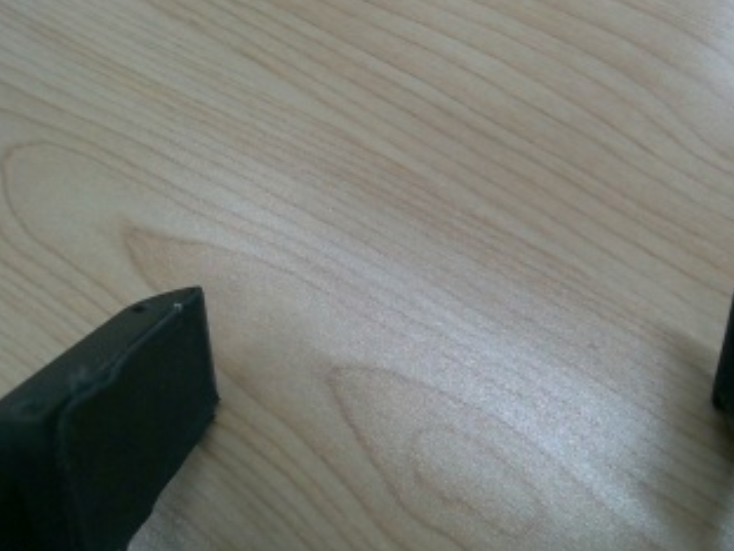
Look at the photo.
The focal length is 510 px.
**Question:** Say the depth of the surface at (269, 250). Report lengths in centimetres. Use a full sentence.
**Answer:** The surface at (269, 250) appears at a camera distance of 11.3 centimetres.

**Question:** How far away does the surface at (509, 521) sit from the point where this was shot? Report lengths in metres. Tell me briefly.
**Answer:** The surface at (509, 521) sits 0.085 metres from the camera.

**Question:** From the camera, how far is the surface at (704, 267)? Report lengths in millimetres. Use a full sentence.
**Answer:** The surface at (704, 267) lies at roughly 102 millimetres from the camera.

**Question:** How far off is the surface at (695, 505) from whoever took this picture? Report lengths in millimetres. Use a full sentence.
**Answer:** Relative to the camera, the surface at (695, 505) sits at a depth of 83 millimetres.

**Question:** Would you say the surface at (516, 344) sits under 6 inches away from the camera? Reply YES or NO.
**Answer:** YES

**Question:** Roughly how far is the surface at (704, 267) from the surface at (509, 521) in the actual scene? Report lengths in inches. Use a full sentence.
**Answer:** The segment joining the surface at (704, 267) and the surface at (509, 521) has a length of 2.6 inches.

